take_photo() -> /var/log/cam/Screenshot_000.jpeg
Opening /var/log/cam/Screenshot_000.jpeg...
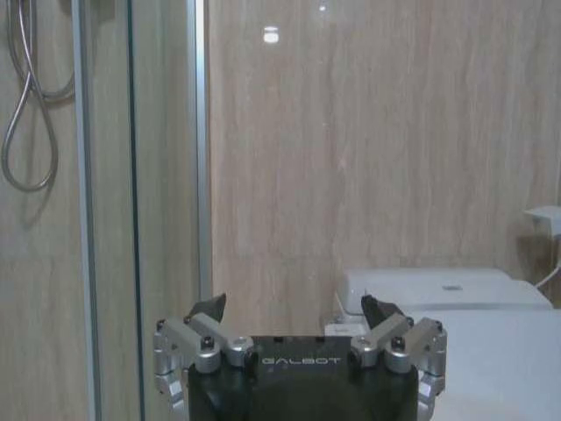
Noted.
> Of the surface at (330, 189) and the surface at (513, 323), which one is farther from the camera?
the surface at (330, 189)
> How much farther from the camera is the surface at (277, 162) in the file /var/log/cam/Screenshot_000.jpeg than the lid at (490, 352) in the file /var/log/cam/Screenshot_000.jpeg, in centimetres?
about 32.8 centimeters
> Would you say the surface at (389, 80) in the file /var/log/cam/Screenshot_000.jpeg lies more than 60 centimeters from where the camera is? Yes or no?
yes
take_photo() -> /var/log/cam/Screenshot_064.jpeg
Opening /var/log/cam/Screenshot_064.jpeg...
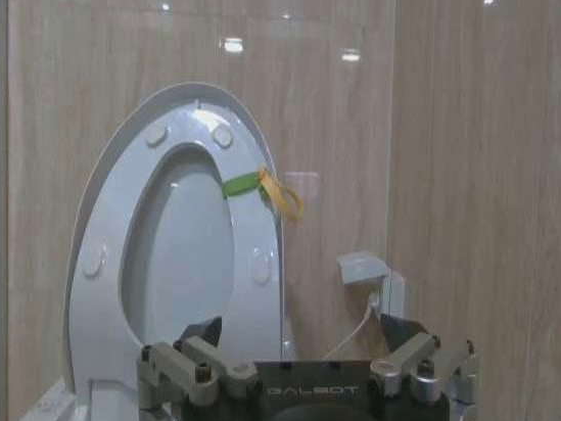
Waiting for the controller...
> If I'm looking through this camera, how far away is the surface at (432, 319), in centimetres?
about 63.4 centimeters
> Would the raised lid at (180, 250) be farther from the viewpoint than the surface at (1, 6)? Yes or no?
no
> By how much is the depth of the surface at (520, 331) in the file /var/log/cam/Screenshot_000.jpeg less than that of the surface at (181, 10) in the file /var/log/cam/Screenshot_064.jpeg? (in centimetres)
42.4 centimeters
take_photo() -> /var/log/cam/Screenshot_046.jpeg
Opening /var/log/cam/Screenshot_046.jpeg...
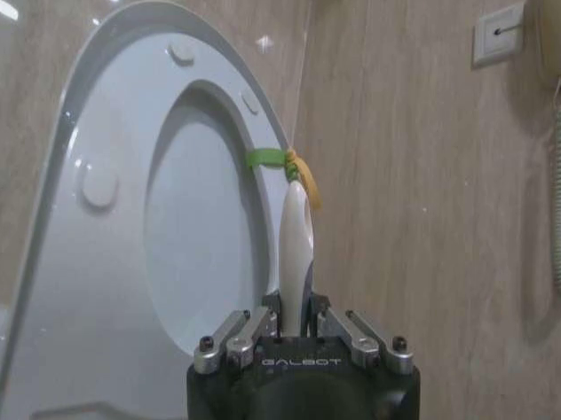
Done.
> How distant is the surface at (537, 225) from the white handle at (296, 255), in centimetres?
about 58.2 centimeters
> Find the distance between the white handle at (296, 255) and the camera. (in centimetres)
about 19.1 centimeters
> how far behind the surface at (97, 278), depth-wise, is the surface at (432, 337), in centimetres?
about 35.4 centimeters
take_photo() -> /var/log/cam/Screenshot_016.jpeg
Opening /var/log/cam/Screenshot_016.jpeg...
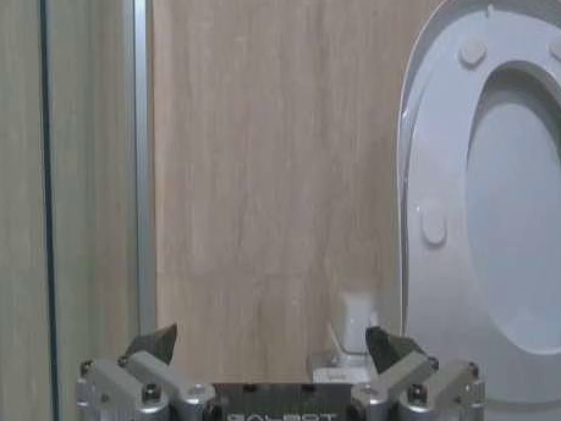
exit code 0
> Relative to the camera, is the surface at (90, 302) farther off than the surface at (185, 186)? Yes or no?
no
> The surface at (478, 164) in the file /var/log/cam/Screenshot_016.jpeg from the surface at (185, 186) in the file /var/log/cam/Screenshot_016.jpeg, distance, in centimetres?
about 52.7 centimeters
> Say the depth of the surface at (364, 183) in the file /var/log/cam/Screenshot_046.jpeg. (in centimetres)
about 80.0 centimeters
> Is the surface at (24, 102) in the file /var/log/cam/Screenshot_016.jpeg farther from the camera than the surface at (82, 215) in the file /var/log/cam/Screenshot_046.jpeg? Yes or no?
yes
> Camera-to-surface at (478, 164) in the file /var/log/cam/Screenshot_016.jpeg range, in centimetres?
about 61.0 centimeters
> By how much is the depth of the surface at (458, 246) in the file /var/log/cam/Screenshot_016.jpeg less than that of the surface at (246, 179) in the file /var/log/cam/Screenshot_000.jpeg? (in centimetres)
29.2 centimeters
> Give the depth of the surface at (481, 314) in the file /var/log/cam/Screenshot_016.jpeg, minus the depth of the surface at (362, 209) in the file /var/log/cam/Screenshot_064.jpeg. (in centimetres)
-38.2 centimeters
